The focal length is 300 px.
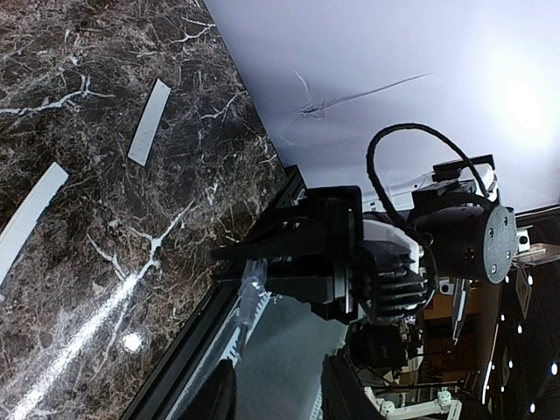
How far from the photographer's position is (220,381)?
85mm

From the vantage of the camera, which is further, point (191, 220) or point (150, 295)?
point (191, 220)

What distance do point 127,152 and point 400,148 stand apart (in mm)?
603

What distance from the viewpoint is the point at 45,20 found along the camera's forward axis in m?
0.248

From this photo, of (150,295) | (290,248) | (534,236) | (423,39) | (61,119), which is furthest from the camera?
(534,236)

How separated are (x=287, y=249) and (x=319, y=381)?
65.6 cm

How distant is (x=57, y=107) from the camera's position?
10.68 inches

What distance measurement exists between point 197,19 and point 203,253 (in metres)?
0.473

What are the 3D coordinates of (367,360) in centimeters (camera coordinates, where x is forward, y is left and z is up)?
(330.7, -118.6, -186.3)

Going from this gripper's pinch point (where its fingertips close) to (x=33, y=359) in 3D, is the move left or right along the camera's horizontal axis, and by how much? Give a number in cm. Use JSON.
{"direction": "left", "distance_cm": 23.5}

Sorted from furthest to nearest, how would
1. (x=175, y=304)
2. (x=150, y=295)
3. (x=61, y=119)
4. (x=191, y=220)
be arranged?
(x=191, y=220), (x=175, y=304), (x=150, y=295), (x=61, y=119)

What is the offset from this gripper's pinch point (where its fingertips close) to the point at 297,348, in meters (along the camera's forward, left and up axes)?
(0.536, -0.054, -0.255)

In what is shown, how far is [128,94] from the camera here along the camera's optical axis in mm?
365

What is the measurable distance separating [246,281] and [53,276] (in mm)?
219

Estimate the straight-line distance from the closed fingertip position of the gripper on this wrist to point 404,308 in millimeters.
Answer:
65

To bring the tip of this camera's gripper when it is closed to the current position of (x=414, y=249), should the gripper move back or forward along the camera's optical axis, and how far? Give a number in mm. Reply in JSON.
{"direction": "forward", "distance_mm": 42}

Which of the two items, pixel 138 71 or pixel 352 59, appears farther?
pixel 352 59

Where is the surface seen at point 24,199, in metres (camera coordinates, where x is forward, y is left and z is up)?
(0.211, 0.228, 0.011)

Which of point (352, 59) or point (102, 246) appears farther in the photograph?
point (352, 59)

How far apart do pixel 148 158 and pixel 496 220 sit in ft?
1.310

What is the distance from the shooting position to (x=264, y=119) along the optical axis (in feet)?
2.474

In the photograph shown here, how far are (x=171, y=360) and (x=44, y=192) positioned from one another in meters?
0.260

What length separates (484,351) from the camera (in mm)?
4053

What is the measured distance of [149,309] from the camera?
0.341 metres

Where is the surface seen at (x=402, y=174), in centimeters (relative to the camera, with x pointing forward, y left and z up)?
(71.6, -33.3, 9.4)

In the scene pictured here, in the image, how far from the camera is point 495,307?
4.316 metres

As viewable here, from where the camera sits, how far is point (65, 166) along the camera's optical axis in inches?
10.89
